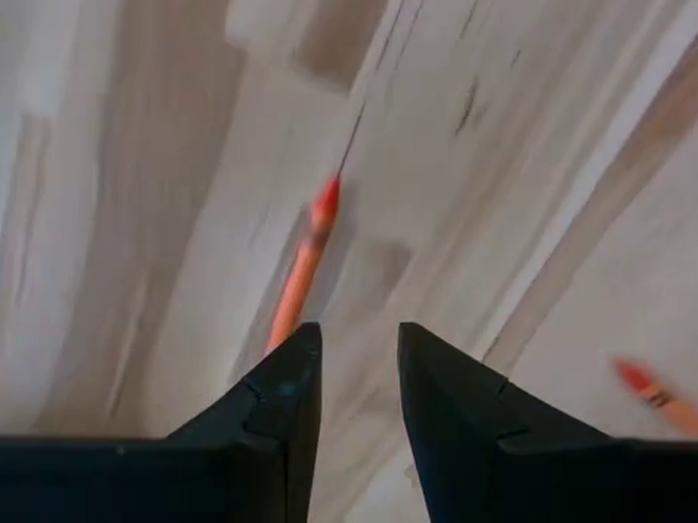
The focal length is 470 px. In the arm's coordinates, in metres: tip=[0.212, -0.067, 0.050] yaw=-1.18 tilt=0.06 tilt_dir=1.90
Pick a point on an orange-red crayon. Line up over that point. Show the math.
Orange-red crayon: at (300, 269)
Going straight down, the gripper lands at: (361, 256)
Gap right in the image ≈ -0.023 m
Gap up in the image ≈ -0.006 m
Image right, in the arm's axes = (cos(yaw), sin(yaw)) = (cos(-1.18), sin(-1.18)) = (0.381, -0.925)
Image up, in the arm's axes = (-sin(yaw), cos(yaw)) = (0.925, 0.381)
Move = gap right × image right + gap up × image up = -0.023 × (0.381, -0.925) + (-0.006) × (0.925, 0.381) = (-0.014, 0.019) m
Goal = tip + move = (0.212, -0.067) + (-0.014, 0.019) = (0.198, -0.048) m
Distance to move = √((-0.014)² + 0.019²) = 0.024 m
Lined up to begin with (within 0.02 m)? 0.024 ≥ 0.02, so no
